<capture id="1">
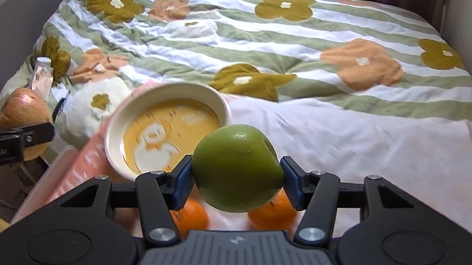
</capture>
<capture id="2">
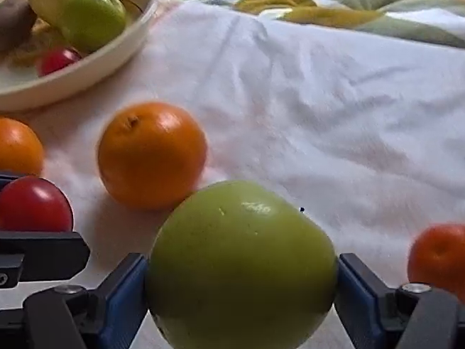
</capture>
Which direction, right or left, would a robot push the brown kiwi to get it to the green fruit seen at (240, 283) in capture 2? right
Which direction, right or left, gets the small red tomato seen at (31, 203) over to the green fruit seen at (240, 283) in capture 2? right
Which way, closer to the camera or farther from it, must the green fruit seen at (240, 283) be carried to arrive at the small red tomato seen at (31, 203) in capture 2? farther
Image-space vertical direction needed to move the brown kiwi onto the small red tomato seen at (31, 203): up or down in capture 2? down
